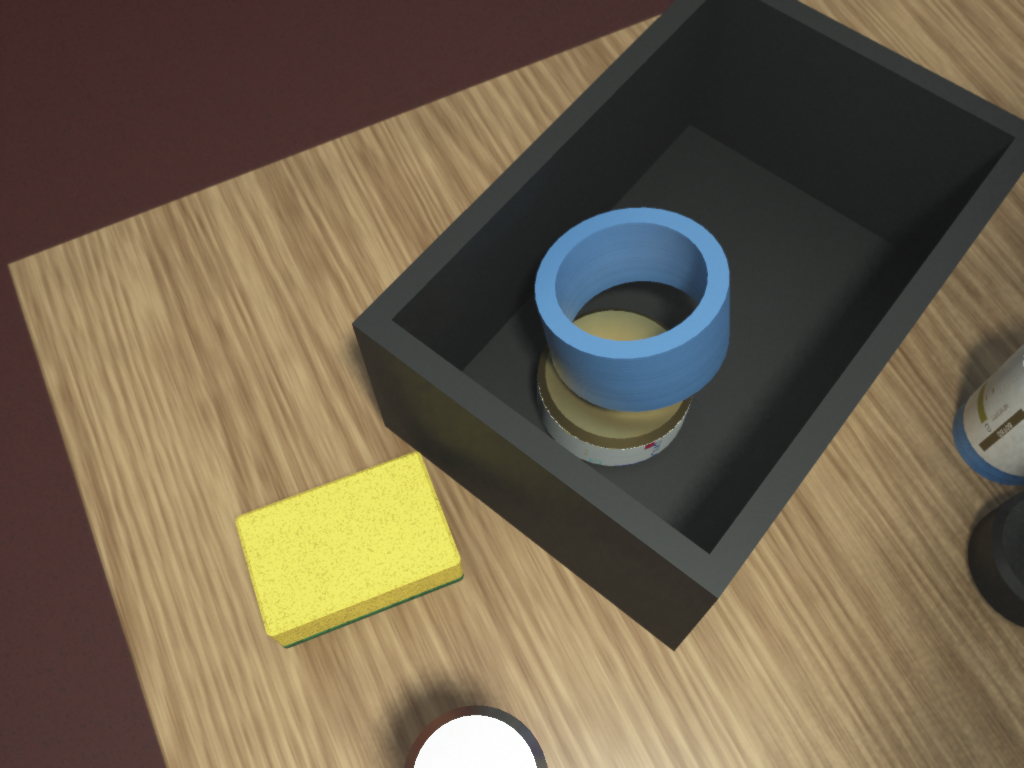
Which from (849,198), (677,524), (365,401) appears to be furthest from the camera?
(849,198)

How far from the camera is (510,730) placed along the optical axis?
345 millimetres

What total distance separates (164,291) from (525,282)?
222 millimetres

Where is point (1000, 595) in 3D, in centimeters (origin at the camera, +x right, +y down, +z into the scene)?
(24.6, 10.7, 48.0)

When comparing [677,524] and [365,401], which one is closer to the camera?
[677,524]

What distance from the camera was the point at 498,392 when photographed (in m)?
0.548

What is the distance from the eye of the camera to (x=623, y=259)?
51.9 cm

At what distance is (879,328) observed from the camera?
1.416 ft

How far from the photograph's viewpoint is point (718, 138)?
2.045ft

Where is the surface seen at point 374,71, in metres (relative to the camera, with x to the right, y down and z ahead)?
(-0.225, -0.511, 1.557)

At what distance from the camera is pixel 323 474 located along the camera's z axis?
0.530 meters

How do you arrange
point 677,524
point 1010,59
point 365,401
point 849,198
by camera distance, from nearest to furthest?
point 677,524 → point 365,401 → point 849,198 → point 1010,59

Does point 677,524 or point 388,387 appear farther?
point 677,524

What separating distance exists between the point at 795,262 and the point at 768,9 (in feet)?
0.489

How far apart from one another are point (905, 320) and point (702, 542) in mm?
157

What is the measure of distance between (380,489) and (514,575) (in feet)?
0.280

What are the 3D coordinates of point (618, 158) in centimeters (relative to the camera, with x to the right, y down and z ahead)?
(6.2, -13.2, 55.6)

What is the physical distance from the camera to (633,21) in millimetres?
1601

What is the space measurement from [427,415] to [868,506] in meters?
0.248

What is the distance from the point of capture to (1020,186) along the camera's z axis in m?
0.612

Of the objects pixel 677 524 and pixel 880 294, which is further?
pixel 880 294

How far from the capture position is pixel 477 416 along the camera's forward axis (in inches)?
16.30

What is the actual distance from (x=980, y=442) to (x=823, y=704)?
0.164 meters
